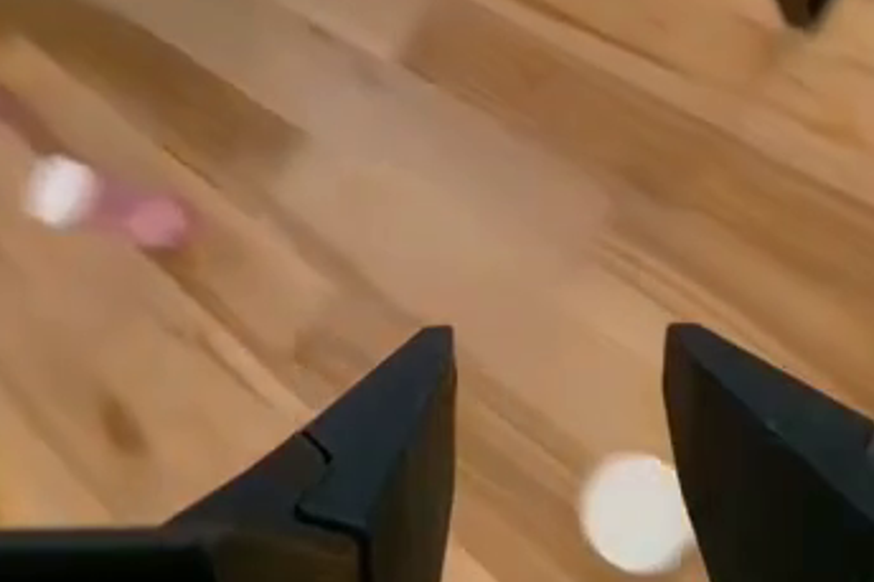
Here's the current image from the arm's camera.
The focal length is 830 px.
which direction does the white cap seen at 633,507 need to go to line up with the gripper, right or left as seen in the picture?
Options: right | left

left

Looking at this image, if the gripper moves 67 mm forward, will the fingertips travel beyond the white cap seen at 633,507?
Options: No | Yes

No

